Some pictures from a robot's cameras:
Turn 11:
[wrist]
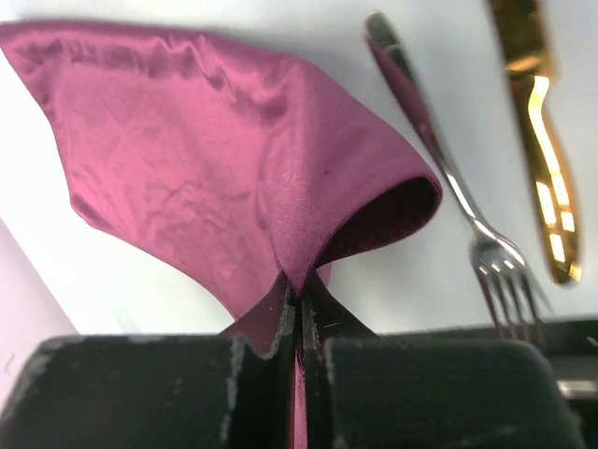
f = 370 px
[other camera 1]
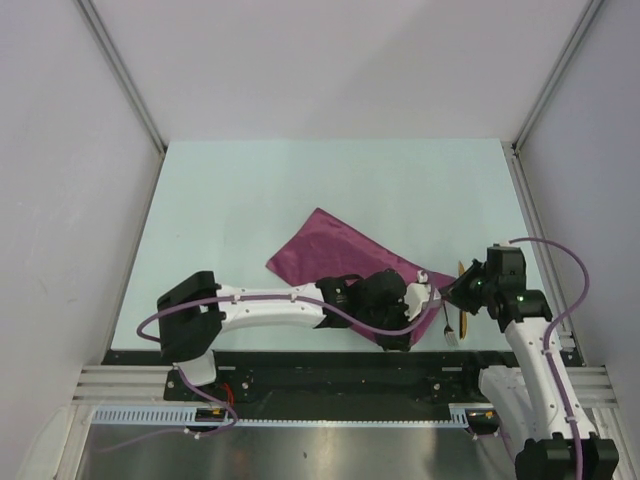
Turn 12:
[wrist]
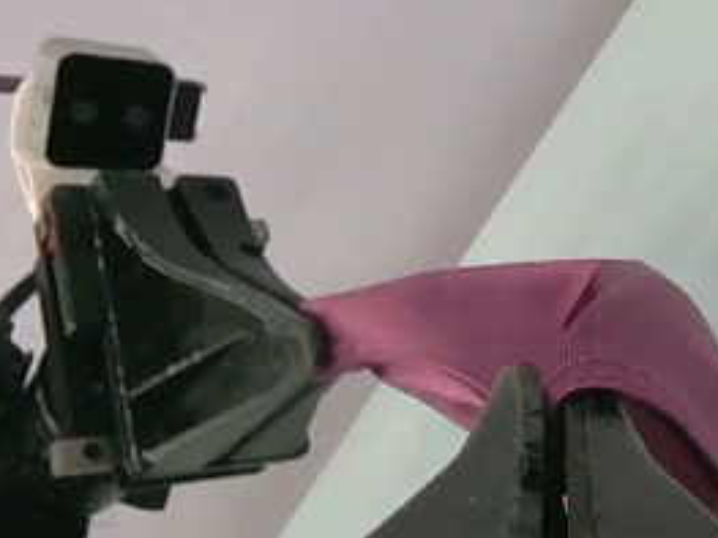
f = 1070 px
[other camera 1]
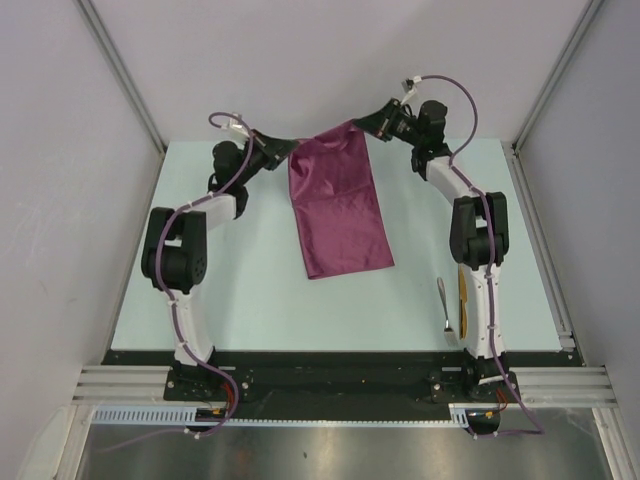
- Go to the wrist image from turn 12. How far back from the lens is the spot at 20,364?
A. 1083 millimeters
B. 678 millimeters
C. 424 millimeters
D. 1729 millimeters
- C
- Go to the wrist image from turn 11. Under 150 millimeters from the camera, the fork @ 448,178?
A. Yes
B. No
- B
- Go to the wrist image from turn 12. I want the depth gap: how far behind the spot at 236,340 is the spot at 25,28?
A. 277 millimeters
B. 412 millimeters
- B
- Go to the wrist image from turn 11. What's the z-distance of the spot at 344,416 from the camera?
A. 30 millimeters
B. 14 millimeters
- A
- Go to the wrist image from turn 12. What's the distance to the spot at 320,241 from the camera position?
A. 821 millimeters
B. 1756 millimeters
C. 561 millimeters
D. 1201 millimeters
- A
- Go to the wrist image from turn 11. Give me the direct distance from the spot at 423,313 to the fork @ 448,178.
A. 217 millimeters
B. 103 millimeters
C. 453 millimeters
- B
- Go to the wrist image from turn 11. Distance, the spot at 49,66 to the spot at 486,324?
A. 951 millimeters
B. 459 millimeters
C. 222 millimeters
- B
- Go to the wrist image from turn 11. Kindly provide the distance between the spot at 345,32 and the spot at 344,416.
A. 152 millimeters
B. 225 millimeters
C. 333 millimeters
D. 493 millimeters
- B
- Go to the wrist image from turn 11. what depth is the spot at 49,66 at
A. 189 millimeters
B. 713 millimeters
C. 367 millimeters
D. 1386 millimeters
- C
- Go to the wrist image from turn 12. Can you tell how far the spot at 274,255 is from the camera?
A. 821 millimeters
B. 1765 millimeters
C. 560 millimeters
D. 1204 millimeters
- A
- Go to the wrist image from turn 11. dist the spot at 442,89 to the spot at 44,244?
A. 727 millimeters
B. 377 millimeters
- A
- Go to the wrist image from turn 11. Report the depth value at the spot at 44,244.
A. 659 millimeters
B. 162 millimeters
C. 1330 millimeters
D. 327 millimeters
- A
